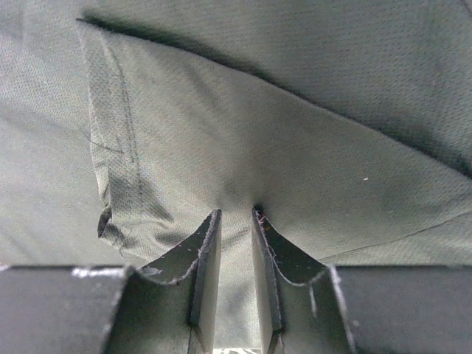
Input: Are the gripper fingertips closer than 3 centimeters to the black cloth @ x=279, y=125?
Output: No.
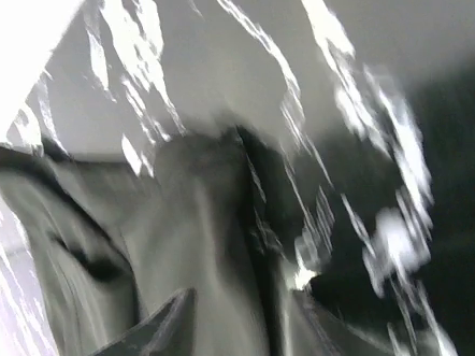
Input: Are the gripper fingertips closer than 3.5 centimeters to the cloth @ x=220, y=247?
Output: Yes.
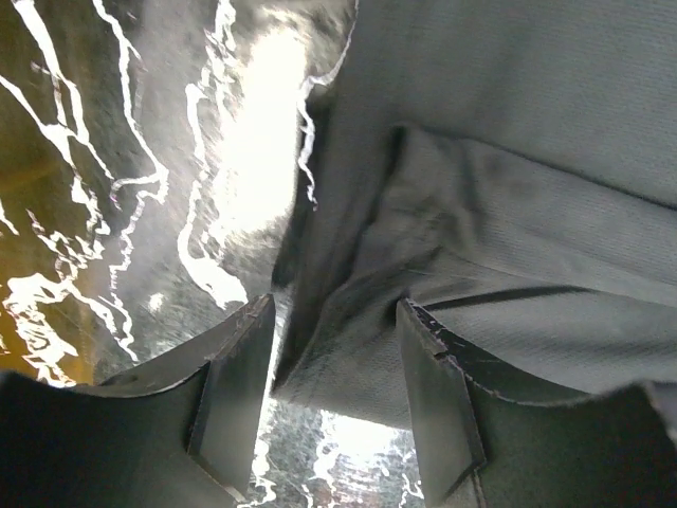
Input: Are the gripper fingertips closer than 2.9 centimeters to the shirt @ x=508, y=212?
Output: No.
